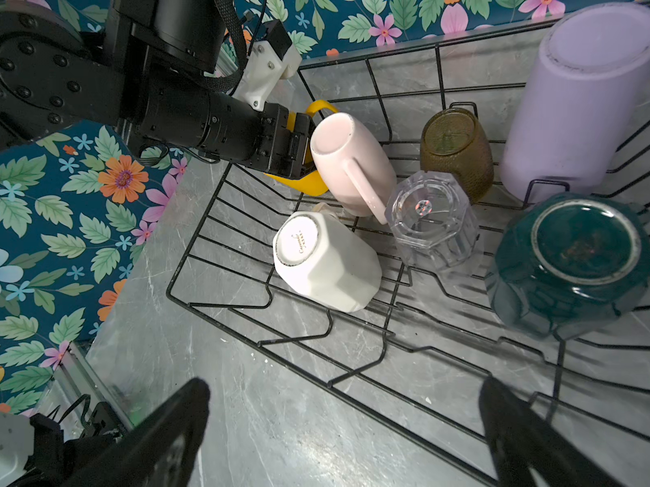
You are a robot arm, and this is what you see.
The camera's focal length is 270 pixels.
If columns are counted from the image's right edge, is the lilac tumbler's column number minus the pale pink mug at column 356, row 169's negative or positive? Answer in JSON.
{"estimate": "negative"}
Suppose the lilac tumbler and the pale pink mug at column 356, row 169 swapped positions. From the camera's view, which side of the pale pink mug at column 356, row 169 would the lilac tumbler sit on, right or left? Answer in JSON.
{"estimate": "left"}
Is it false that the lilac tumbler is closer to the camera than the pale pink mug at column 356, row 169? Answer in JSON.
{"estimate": "no"}
